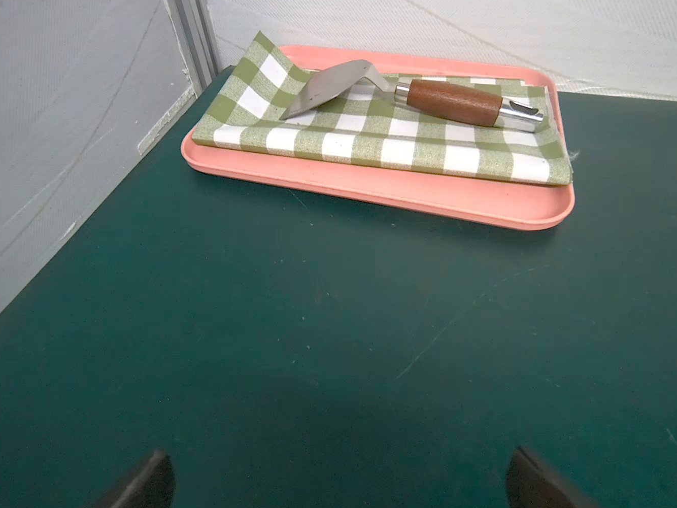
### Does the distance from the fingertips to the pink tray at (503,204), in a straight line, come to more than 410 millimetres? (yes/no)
no

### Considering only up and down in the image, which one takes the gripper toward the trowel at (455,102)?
up

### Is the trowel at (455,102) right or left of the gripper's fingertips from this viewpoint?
right

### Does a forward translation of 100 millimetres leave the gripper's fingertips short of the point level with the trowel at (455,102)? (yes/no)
yes

